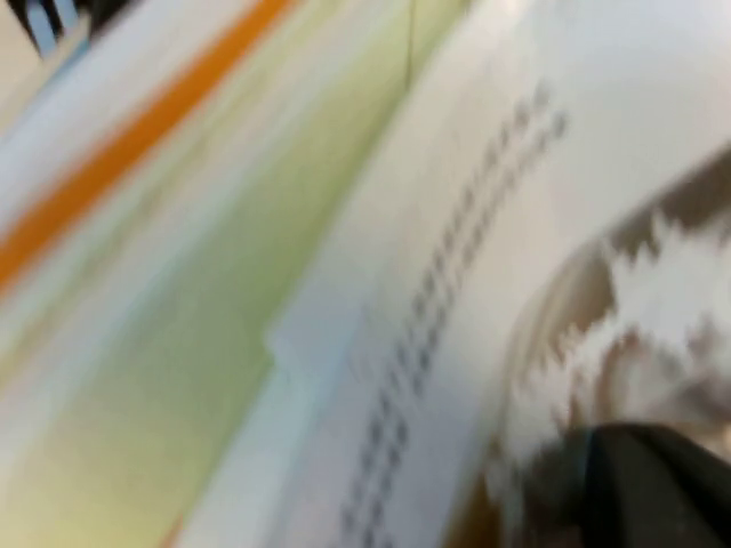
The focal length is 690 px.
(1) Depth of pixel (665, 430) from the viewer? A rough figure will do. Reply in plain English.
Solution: Pixel (665, 430) sits 11cm from the camera.
